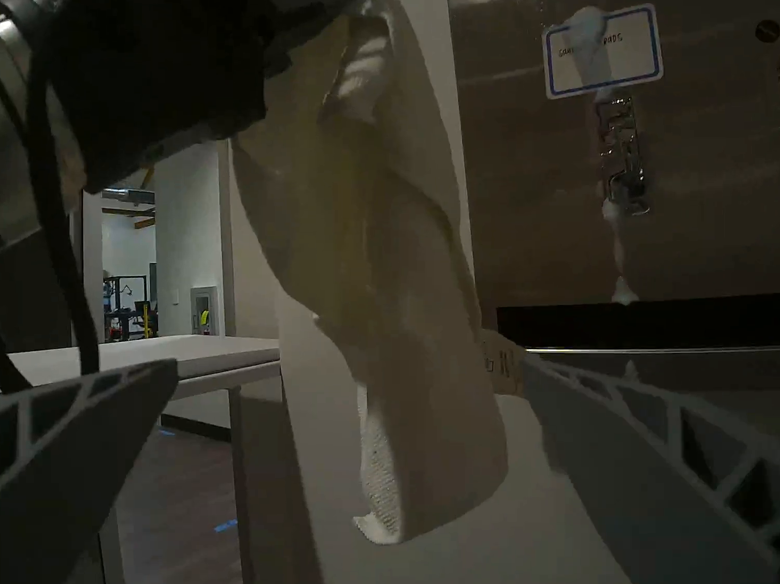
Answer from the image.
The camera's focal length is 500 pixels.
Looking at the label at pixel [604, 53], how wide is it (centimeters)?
approx. 8.5 centimetres
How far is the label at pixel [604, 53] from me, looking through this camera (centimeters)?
approx. 35.7 centimetres
